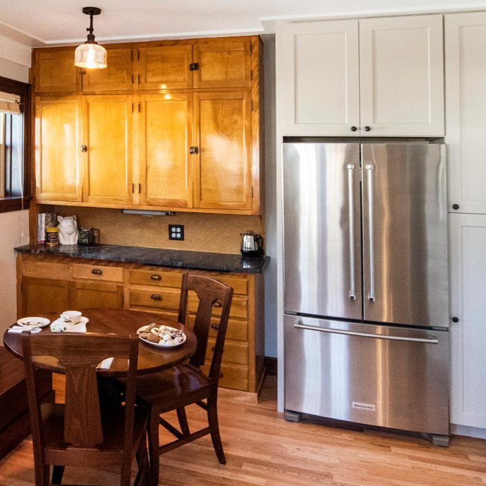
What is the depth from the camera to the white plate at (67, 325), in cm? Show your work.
Edges: (50, 324), (87, 324)
True size across the view ≈ 19.0 cm
Size in the image = 87 − 50 = 37 px
Focal length ≈ 430 px
Depth = focal length × true size / size in the image = 430 × 19.0 / 37 = 220.8 cm
